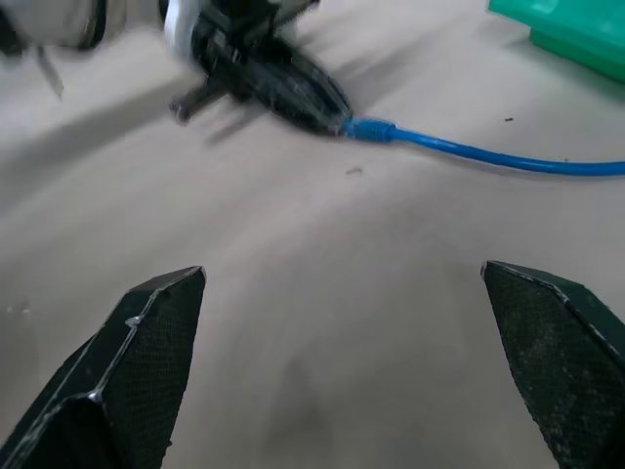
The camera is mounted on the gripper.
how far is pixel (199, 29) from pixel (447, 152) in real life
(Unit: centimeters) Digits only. 14.0
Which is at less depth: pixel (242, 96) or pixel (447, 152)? pixel (447, 152)
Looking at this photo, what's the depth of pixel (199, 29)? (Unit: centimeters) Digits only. 19.7
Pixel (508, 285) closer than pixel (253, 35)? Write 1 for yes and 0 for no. 1
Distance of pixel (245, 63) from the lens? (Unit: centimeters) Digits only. 20.5
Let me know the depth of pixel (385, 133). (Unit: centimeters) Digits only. 18.2
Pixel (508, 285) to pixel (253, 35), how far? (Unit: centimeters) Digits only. 17.8
